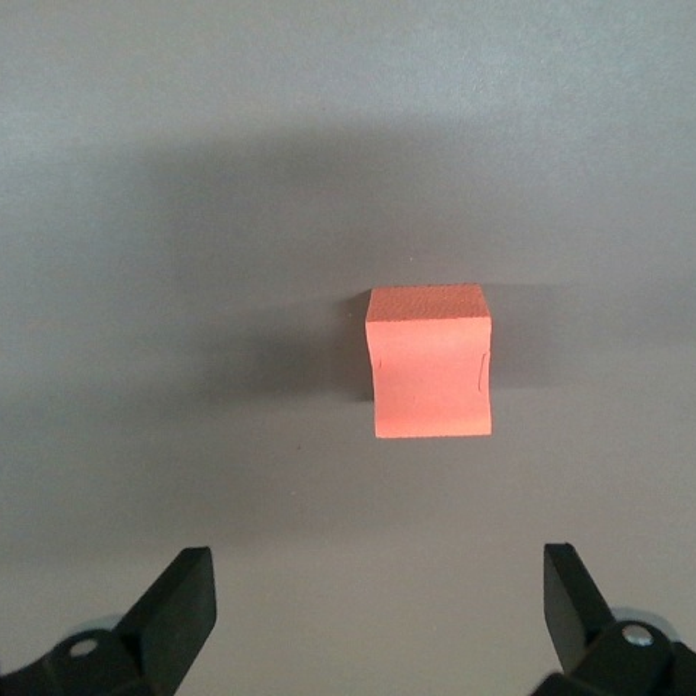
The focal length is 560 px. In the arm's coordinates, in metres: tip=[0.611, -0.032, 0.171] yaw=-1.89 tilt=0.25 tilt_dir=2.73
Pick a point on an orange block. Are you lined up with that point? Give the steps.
Orange block: at (428, 332)
Where the gripper would land: (398, 380)
Error right in the image ~ 0.015 m
Error up in the image ~ 0.025 m
Image right, in the arm's axes = (cos(yaw), sin(yaw)) = (cos(-1.89), sin(-1.89)) = (-0.314, -0.949)
Image up, in the arm's axes = (-sin(yaw), cos(yaw)) = (0.949, -0.314)
Move = error right * image right + error up * image up = 0.015 * (-0.314, -0.949) + 0.025 * (0.949, -0.314) = (0.019, -0.022) m
New position = tip + move = (0.611, -0.032) + (0.019, -0.022) = (0.630, -0.054) m
Distance to move = sqrt(0.019**2 + (-0.022)**2) = 0.029 m
Lined up (within 0.02 m)? 0.029 >= 0.02, so no
